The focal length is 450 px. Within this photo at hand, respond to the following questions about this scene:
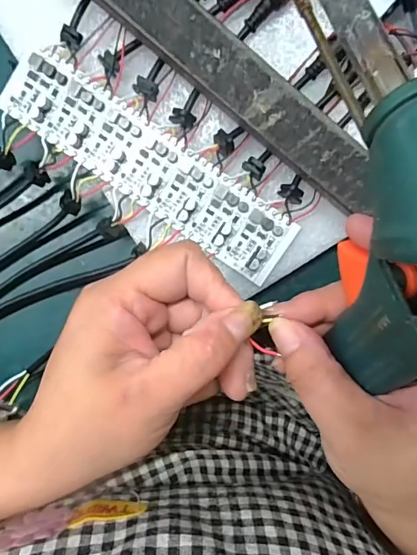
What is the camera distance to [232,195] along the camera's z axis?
25.4cm

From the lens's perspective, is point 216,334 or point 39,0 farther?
point 39,0

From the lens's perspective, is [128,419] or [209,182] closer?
[128,419]

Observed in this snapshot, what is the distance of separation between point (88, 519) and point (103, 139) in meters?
0.194

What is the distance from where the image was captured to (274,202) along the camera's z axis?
10.01 inches

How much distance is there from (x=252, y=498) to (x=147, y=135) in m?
0.200

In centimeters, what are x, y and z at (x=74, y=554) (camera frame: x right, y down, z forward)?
(-5.7, 11.8, 18.4)

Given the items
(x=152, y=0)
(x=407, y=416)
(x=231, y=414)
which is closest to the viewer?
(x=407, y=416)

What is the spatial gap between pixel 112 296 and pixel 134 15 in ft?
0.482

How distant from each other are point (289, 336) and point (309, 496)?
4.18 inches

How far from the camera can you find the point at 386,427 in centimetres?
16.7

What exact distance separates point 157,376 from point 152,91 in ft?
0.523

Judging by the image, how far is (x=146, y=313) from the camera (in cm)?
18.4

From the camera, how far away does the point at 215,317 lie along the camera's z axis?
0.180 metres

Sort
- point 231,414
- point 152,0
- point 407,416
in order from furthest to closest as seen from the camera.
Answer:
1. point 231,414
2. point 152,0
3. point 407,416

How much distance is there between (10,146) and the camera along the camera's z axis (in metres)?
0.257

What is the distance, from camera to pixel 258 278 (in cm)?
25.7

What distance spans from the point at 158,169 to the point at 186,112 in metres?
0.033

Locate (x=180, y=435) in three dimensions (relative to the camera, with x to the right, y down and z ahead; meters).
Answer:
(-0.020, 0.114, 0.313)

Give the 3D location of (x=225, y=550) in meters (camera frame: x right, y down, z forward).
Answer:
(0.007, 0.117, 0.182)

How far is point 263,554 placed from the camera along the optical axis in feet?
0.600

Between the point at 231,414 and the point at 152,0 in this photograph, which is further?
the point at 231,414

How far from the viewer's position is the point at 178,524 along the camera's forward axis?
7.64 inches
